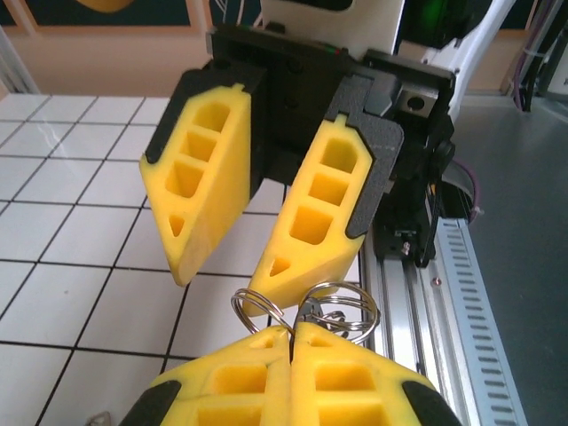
Checking: how far is the spot at (x=422, y=209) from the white tiled floor near (x=62, y=222)? Give it in cm.
48.3 cm
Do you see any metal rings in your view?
Yes, there are shiny metal rings near the tips of the yellow fingers.
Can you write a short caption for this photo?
Two yellow-fingered robot grippers meet near some metal rings above a white tiled surface.
Now determine: the white tiled floor near (x=62, y=222) or the grooved metal rail near (x=466, y=293), which is farther from the camera?
the white tiled floor
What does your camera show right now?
My yellow fingers are closed at the bottom of the view by some silvery rings, with another black-and-yellow gripper facing me, white square tiles on the left, and metal rails and a dark grey surface on the right.
